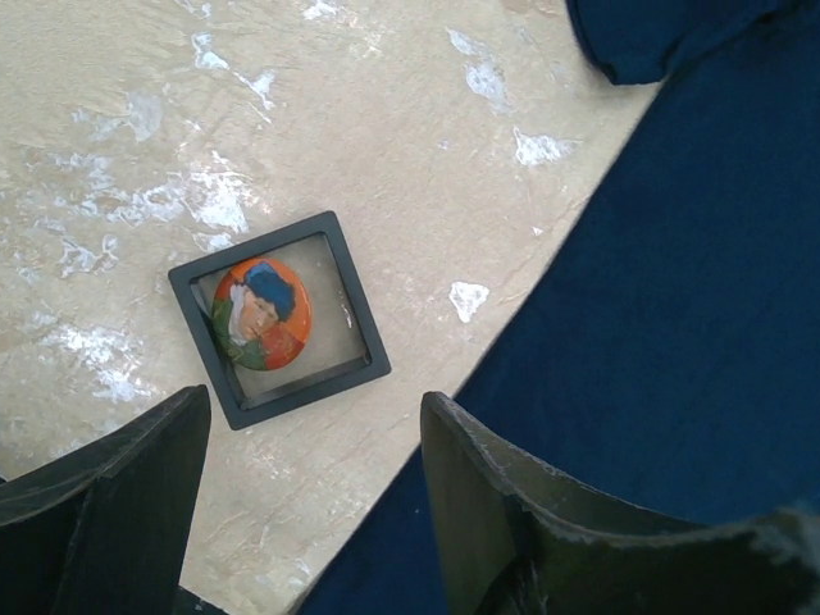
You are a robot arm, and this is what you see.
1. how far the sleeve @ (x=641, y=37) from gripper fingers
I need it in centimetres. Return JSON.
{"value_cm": 20.7}
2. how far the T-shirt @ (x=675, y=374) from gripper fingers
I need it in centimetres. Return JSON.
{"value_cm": 18.7}
